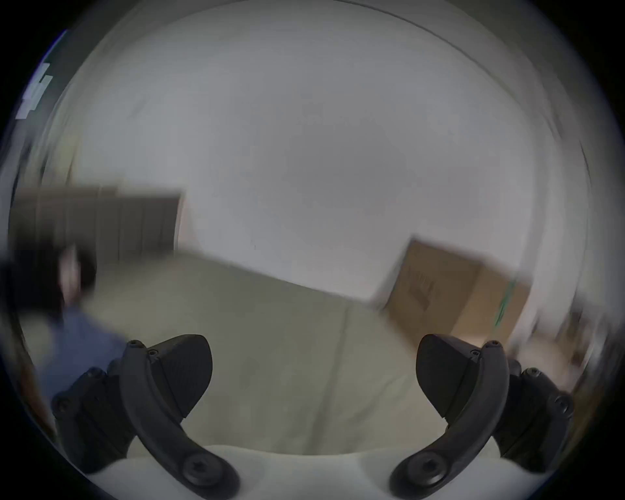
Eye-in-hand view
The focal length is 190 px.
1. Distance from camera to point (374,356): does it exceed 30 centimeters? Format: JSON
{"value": true}
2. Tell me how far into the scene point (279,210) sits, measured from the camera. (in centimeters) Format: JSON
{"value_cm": 103.1}
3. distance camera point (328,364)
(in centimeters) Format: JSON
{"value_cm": 51.6}
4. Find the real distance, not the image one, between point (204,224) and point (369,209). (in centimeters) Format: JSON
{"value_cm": 102.2}
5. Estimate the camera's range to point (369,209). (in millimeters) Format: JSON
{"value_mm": 1016}
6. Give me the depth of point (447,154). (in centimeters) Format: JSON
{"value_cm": 90.5}
